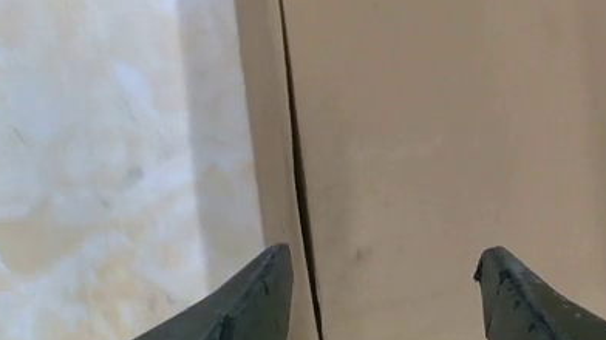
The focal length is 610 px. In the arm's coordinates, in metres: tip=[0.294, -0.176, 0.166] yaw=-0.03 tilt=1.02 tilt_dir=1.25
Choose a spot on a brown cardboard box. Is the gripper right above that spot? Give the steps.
Brown cardboard box: at (469, 87)
Going straight down, the gripper lands at: (260, 250)
Error right in the picture ≈ 0.078 m
Error up in the picture ≈ 0.072 m
Picture right, in the arm's axes = (cos(yaw), sin(yaw)) = (cos(-0.03), sin(-0.03)) = (1.000, -0.030)
Picture up, in the arm's axes = (-sin(yaw), cos(yaw)) = (0.030, 1.000)
Move = error right × picture right + error up × picture up = 0.078 × (1.000, -0.030) + 0.072 × (0.030, 1.000) = (0.080, 0.070) m
New position = tip + move = (0.294, -0.176) + (0.080, 0.070) = (0.374, -0.106) m
Distance to move = √(0.080² + 0.070²) = 0.106 m
Lined up (within 0.02 m)? 0.106 ≥ 0.02, so no
